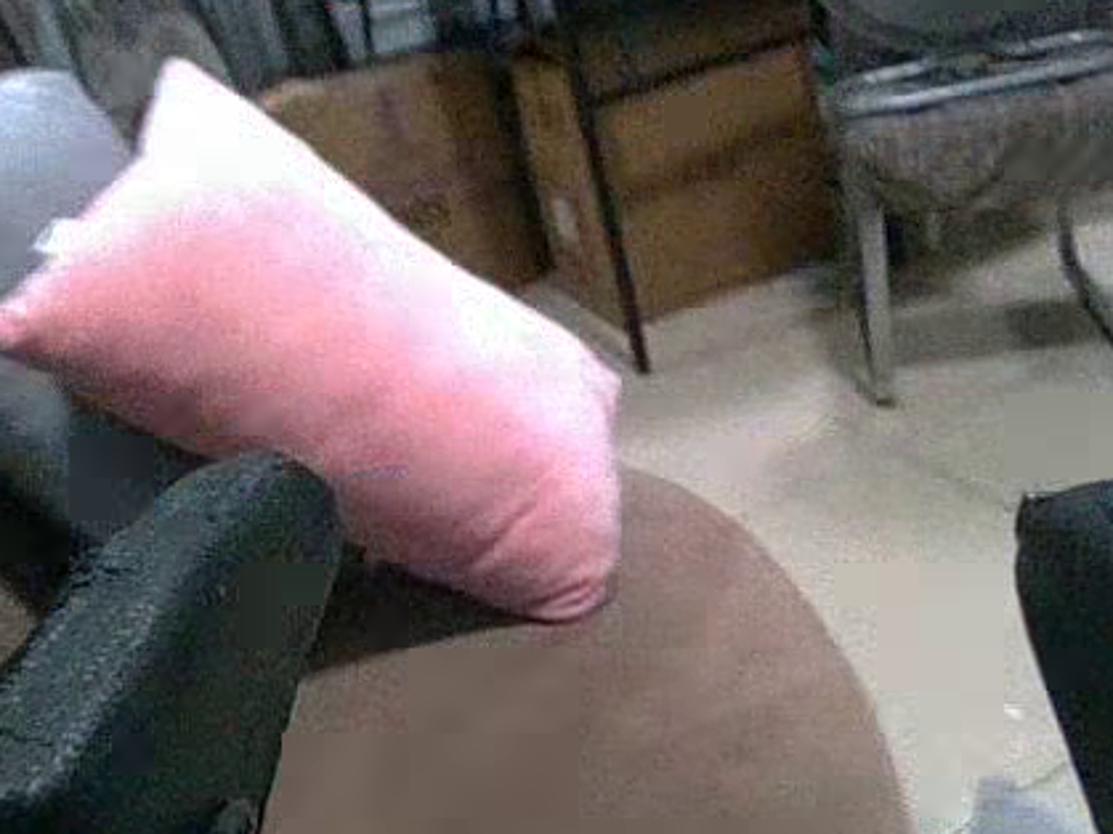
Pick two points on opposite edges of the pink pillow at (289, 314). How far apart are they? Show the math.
True size ≈ 35.1 cm
Endpoints: (91, 207), (616, 491)
Apparent size = √((616 - 91)² + (491 - 207)²) = 597 px
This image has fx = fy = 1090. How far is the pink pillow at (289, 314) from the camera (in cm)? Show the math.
Distance = focal length × true size / apparent size = 1090 × 35.1 / 597 = 64.1 cm
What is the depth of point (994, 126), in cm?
138.6
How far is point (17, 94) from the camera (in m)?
0.756
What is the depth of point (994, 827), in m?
0.537
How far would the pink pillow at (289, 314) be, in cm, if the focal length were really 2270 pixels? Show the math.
Distance = focal length × true size / apparent size = 2270 × 35.1 / 597 = 133.5 cm
